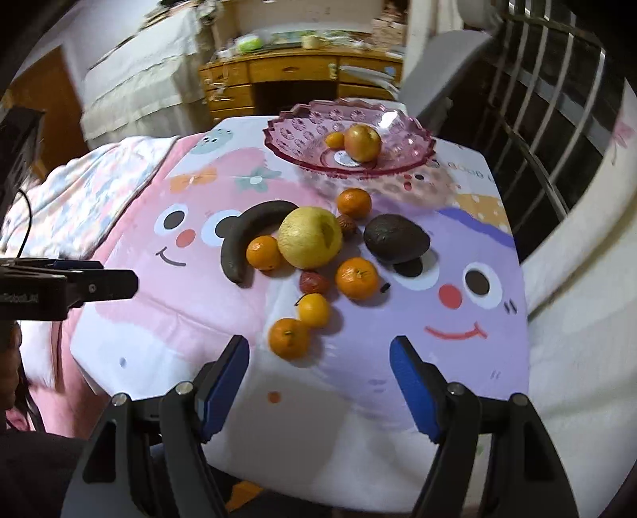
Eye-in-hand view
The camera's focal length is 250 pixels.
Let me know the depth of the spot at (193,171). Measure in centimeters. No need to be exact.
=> Approximately 40cm
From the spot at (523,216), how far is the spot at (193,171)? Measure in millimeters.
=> Approximately 726mm
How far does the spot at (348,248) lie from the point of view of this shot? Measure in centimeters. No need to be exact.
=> Approximately 30cm
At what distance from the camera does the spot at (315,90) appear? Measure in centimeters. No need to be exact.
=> Approximately 131cm
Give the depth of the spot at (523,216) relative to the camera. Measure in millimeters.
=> Approximately 406mm
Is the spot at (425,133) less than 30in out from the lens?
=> Yes
